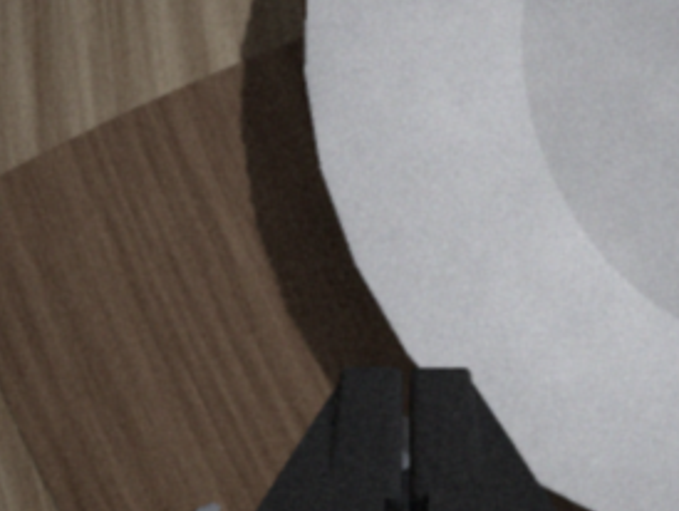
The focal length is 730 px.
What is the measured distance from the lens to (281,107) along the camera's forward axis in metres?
0.176

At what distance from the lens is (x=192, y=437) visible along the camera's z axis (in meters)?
0.170

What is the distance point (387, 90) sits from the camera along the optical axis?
166mm

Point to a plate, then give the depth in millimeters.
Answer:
(667, 125), 180 millimeters

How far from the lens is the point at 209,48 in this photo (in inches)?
6.96

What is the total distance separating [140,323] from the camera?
6.71 inches

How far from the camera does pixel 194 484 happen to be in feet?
0.554

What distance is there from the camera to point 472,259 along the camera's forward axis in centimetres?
16.6

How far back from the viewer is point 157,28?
17.6 centimetres
